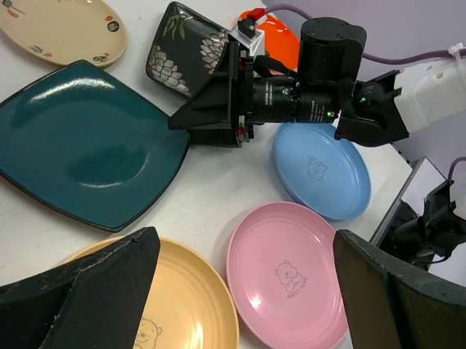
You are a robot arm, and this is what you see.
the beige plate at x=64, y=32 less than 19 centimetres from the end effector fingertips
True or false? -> false
